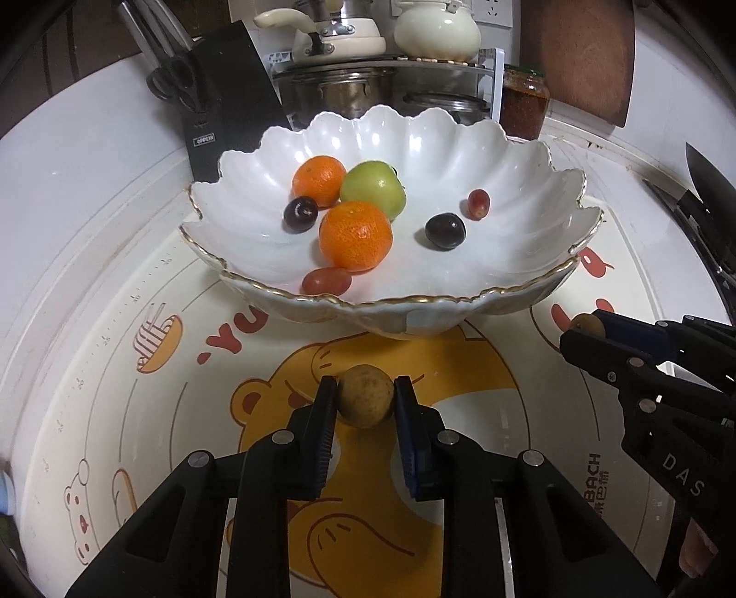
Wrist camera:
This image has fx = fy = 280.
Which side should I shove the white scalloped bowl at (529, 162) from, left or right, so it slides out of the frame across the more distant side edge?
Right.
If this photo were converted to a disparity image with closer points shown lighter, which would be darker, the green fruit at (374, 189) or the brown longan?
The green fruit.
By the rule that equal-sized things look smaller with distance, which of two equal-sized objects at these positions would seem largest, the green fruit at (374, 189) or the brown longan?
The brown longan.
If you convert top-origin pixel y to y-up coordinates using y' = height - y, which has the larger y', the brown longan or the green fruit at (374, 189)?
The green fruit.
